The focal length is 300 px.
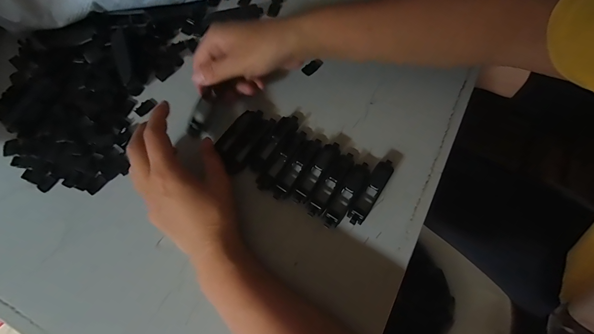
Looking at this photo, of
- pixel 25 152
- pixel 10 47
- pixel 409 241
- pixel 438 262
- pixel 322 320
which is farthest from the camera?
pixel 438 262

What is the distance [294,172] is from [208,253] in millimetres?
118

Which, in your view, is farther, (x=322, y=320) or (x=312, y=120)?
(x=312, y=120)

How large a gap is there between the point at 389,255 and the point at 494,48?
204mm

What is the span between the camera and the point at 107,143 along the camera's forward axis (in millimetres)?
322

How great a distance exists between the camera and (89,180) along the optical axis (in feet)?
1.02

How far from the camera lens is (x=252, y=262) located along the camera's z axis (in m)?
0.25

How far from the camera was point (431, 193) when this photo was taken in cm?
30.5

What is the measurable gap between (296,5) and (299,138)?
7.64 inches

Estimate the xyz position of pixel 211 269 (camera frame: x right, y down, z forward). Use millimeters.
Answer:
(-66, 79, 235)

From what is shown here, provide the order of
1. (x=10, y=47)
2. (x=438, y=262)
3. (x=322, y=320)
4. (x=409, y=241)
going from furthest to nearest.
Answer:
1. (x=438, y=262)
2. (x=10, y=47)
3. (x=409, y=241)
4. (x=322, y=320)

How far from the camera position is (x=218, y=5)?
0.40 m

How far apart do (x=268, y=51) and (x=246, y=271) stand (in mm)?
190

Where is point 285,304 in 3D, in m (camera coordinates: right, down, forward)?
(-0.009, 0.105, 0.234)

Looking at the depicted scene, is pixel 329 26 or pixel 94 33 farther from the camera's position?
pixel 94 33

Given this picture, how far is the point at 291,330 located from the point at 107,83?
12.73 inches

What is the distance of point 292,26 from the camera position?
264 millimetres

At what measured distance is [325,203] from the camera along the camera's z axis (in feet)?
0.97

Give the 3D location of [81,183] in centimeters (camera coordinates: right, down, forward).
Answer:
(-21.8, 1.7, 30.9)

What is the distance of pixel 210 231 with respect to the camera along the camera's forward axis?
0.787 ft

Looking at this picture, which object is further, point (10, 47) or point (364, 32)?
point (10, 47)

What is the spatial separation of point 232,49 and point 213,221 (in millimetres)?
156

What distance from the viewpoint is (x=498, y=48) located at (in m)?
0.26
